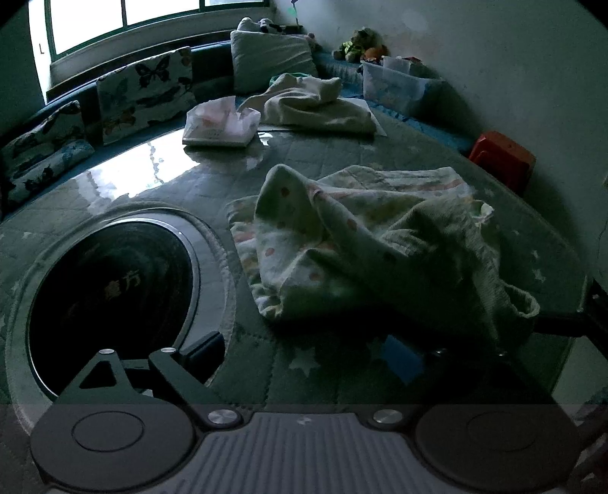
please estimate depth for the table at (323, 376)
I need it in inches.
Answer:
8.0 inches
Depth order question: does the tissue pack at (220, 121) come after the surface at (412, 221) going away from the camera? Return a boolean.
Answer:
true
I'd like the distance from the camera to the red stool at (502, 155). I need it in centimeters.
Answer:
95.2 centimeters
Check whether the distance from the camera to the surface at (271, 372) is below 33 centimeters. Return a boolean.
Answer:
true
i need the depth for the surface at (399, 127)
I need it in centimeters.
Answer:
50.6 centimeters
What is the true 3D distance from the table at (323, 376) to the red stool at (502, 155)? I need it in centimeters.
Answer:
127.0 centimeters
